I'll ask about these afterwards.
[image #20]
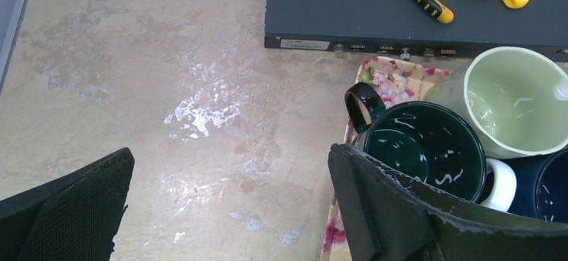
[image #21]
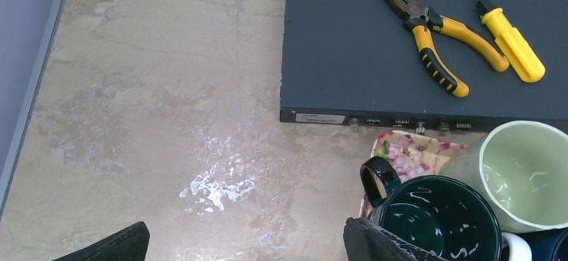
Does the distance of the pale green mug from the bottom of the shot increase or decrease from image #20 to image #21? Decrease.
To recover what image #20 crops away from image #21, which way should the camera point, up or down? Up.
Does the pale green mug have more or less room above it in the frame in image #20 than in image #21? Less.
